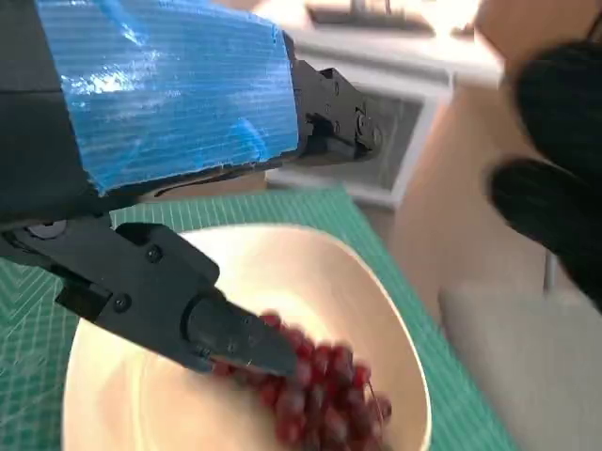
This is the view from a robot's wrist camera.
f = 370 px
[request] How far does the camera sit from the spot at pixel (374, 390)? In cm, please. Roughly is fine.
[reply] 28 cm
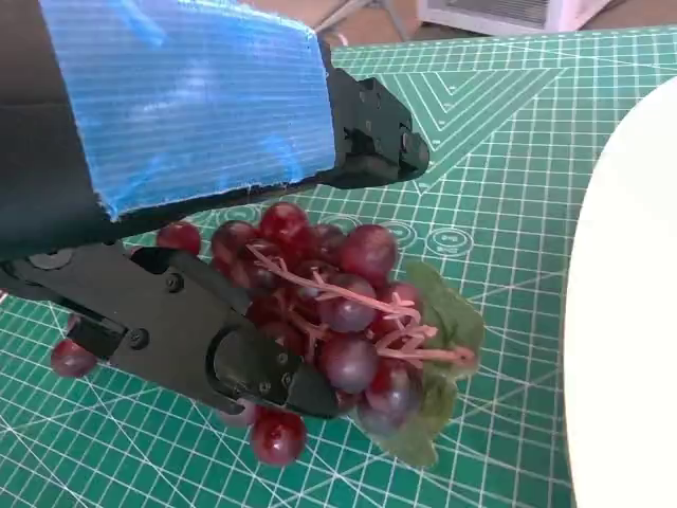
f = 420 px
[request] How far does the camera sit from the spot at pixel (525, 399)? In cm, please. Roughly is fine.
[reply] 14 cm
